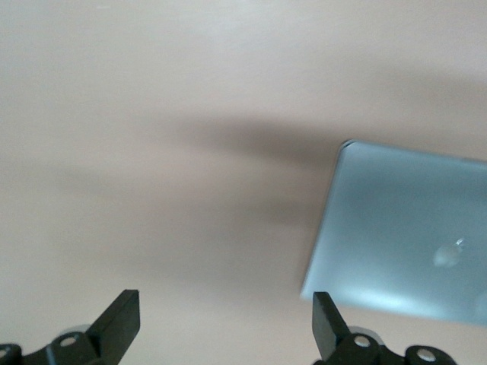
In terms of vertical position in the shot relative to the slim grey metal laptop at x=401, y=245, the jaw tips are further down.
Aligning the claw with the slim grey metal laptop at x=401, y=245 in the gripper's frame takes 19.2 cm right and 2.3 cm down.
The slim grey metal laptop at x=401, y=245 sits 26.3 cm from the gripper's fingertips.
